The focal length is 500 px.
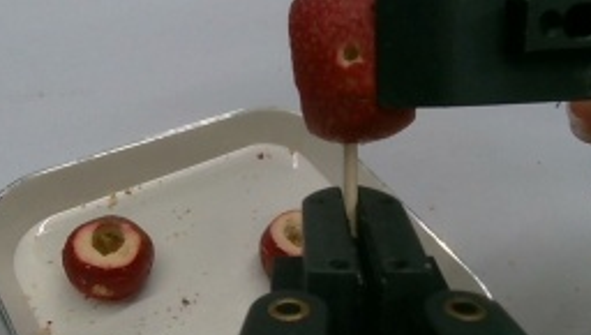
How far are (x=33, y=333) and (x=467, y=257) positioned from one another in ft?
0.584

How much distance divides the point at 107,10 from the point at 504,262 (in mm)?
261

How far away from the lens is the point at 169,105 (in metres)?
0.256

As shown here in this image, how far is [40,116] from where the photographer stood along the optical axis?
0.230 m

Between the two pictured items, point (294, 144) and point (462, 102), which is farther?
point (294, 144)

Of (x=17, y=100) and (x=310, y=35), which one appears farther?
(x=17, y=100)

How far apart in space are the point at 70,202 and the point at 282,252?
0.086 m

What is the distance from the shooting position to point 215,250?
0.642 feet

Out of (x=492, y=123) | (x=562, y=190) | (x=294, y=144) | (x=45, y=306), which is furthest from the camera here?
(x=492, y=123)

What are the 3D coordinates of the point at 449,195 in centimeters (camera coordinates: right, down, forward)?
(7.9, 1.4, 25.6)

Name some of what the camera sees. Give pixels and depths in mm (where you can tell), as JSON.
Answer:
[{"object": "white tray", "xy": [3, 213], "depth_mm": 173}, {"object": "thin wooden skewer", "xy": [349, 160]}]

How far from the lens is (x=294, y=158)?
0.244 m

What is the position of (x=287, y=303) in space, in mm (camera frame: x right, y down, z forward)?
(-1, 19, 70)

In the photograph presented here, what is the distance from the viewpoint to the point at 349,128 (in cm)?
8.4

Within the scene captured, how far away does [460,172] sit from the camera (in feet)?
0.889

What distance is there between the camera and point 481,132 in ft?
0.994

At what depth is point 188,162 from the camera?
0.223 metres
